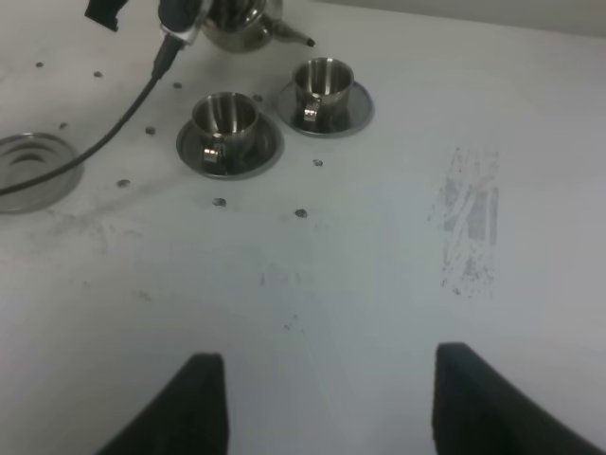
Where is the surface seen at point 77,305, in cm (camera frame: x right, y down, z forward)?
(-16.2, 5.4, 41.5)

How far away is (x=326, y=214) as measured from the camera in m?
0.47

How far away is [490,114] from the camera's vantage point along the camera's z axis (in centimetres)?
56.0

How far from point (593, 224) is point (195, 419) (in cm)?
45.2

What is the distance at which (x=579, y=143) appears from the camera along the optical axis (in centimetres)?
53.1

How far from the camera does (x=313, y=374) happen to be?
38.0 cm

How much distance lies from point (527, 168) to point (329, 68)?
20.4 cm

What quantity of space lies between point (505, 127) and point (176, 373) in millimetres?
376

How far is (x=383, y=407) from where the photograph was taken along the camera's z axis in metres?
0.37

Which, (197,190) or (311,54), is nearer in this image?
(197,190)

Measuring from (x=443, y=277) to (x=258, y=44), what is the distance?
35.5 centimetres

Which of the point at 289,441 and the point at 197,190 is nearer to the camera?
the point at 289,441

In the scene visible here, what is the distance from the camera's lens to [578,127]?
0.55 meters

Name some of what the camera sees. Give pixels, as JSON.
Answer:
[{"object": "teapot", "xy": [239, 26]}]

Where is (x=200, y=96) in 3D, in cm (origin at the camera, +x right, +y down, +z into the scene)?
(-10.1, -13.6, 57.7)

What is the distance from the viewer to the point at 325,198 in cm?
48.6

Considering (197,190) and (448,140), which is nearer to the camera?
(197,190)

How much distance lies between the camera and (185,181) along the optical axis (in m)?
0.50
